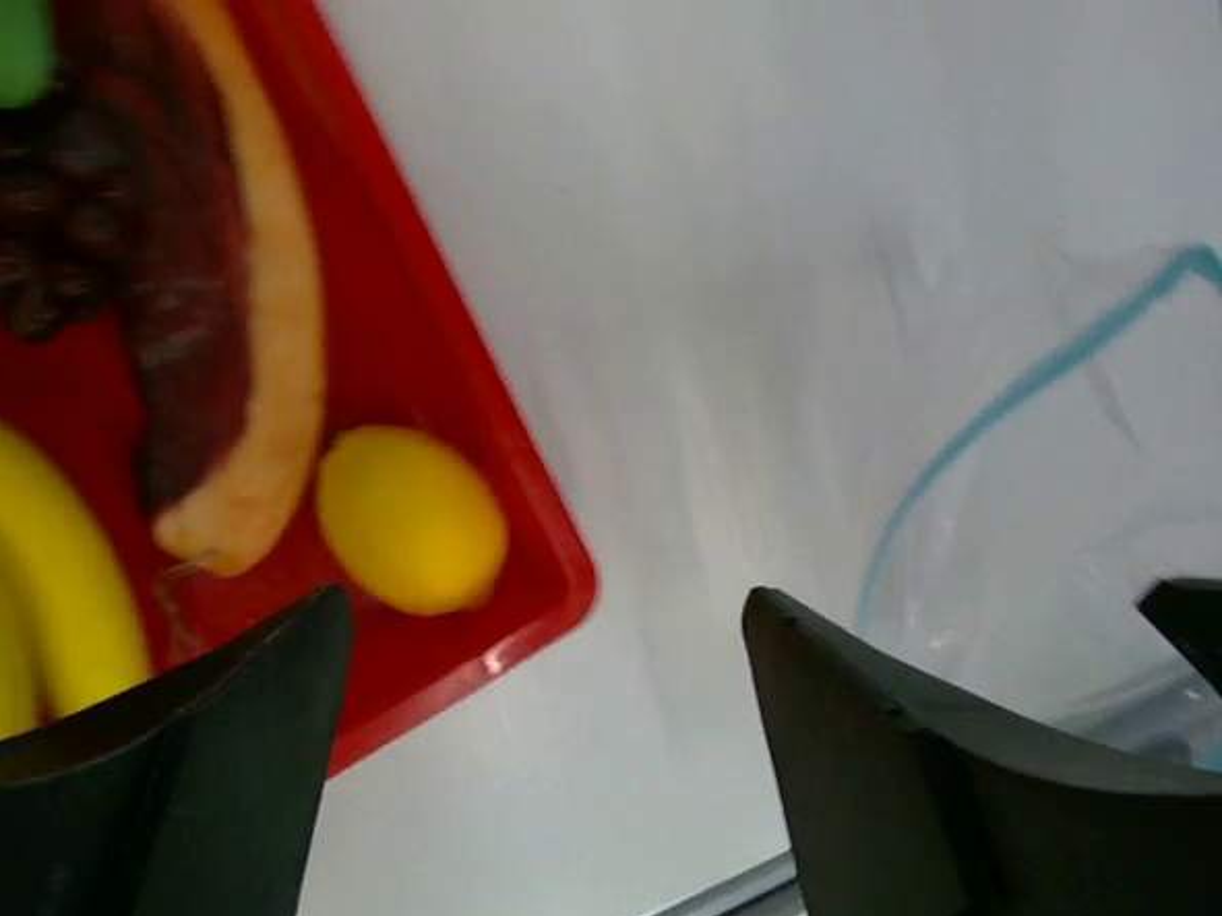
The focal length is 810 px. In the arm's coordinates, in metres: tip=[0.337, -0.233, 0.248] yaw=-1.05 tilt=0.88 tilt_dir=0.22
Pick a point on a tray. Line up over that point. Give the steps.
Tray: pixel (557, 590)
Where the gripper would land: (406, 534)
Error right in the picture ≈ 0.060 m
Error up in the picture ≈ -0.023 m
Picture right, in the arm's axes = (cos(yaw), sin(yaw)) = (cos(-1.05), sin(-1.05)) = (0.498, -0.867)
Picture up, in the arm's axes = (-sin(yaw), cos(yaw)) = (0.867, 0.498)
Move = error right × picture right + error up × picture up = 0.060 × (0.498, -0.867) + (-0.023) × (0.867, 0.498) = (0.010, -0.063) m
New position = tip + move = (0.337, -0.233) + (0.010, -0.063) = (0.347, -0.296) m
Distance to move = √(0.010² + (-0.063)²) = 0.064 m
Lined up before moving (within 0.02 m)? 0.064 ≥ 0.02, so no
